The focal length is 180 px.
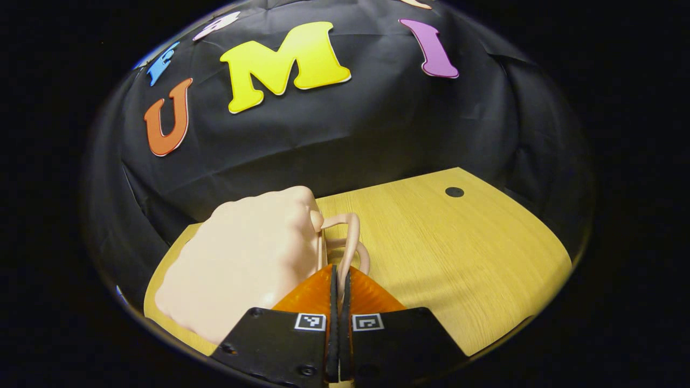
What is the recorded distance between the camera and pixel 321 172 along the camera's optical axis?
17.79 inches

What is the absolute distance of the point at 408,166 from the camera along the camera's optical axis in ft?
1.54

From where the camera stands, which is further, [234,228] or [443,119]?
[443,119]

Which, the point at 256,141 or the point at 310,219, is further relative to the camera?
the point at 256,141

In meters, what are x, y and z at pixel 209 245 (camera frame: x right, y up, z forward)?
(-0.157, -0.066, 0.145)

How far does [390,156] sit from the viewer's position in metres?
0.45

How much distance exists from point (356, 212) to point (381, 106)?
0.31 m

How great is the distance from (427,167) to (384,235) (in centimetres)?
30.0

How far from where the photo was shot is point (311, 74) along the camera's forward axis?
12.31 inches

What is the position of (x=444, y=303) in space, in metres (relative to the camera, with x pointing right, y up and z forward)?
(0.143, -0.174, 0.164)

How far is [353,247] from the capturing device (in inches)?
5.72

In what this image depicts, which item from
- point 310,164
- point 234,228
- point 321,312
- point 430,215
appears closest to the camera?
point 321,312

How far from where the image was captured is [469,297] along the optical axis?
0.506 feet

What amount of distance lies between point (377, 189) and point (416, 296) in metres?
0.34

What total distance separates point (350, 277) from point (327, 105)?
0.41 metres

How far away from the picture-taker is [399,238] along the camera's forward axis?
0.30 metres

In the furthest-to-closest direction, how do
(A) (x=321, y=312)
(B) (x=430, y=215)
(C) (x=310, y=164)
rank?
(C) (x=310, y=164) > (B) (x=430, y=215) > (A) (x=321, y=312)

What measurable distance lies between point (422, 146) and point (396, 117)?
12.5 centimetres

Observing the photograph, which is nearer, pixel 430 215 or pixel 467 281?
pixel 467 281

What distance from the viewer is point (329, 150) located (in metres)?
0.42

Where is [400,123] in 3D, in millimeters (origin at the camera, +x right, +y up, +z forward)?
(150, 217, 398)

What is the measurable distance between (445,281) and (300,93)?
1.724ft

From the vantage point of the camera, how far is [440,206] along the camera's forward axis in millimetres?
352
